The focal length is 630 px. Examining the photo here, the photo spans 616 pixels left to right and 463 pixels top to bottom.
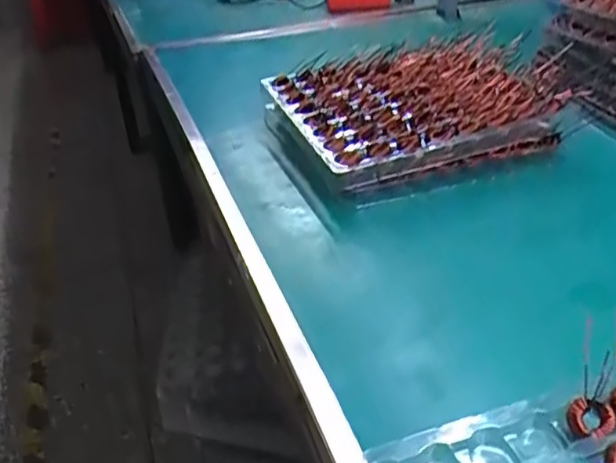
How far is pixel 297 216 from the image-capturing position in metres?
0.646

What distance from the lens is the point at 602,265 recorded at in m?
0.808

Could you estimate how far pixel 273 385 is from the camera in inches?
34.86

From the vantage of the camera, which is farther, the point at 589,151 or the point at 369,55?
the point at 369,55

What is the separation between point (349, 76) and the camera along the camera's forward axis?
0.852m

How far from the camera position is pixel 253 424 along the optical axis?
36.05 inches

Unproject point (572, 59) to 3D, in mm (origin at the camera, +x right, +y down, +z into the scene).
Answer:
(353, -229, 838)

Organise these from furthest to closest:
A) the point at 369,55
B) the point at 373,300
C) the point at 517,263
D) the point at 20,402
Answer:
the point at 20,402
the point at 369,55
the point at 517,263
the point at 373,300

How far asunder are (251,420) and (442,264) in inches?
14.78

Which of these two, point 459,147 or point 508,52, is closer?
point 459,147

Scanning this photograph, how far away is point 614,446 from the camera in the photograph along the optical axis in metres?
0.366

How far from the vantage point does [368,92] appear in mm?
794

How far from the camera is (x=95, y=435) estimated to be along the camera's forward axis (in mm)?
1315

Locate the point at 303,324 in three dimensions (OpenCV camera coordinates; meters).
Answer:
(-0.005, 0.107, 0.724)

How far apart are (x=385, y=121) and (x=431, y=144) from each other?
0.064 metres

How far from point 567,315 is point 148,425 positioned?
908 millimetres

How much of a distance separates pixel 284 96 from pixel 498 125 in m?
0.294

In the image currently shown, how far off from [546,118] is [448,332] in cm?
27.9

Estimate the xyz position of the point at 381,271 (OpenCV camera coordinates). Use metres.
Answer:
(0.080, 0.044, 0.689)

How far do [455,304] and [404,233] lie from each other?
0.444 ft

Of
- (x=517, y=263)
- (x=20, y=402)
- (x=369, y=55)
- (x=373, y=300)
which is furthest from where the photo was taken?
(x=20, y=402)

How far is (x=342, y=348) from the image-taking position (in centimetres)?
75.0

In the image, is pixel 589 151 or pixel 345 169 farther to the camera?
pixel 589 151
